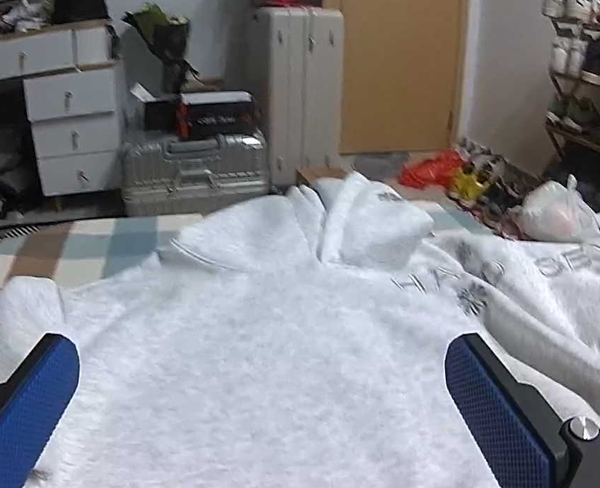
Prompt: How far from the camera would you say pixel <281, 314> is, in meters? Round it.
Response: roughly 0.39 meters

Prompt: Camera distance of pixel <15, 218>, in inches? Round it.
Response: roughly 57 inches

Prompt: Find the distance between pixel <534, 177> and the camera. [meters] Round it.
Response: roughly 1.77 meters

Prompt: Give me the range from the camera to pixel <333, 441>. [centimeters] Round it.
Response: roughly 29 centimeters

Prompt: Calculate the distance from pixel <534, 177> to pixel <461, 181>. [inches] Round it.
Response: roughly 16 inches

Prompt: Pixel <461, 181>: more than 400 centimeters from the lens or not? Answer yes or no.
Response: no

